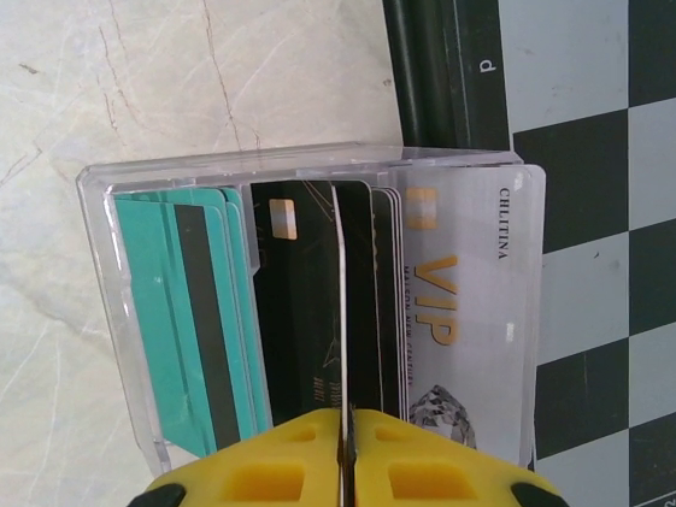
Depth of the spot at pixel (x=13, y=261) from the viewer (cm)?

Close to 15.3 cm.

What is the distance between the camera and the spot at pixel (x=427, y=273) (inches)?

4.9 in, roughly.

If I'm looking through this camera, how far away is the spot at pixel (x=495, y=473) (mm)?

65 mm, roughly.

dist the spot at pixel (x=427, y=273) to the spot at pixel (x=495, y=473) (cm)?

It's about 6.4 cm.

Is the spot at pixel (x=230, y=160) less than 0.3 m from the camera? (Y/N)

Y

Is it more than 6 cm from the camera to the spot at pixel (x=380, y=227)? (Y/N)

Y

